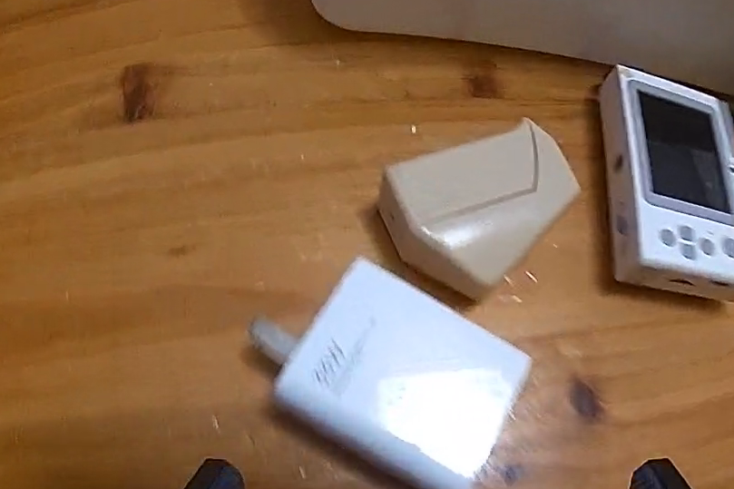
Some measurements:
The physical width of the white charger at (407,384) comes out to 54 mm.
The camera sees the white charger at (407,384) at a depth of 136 mm.
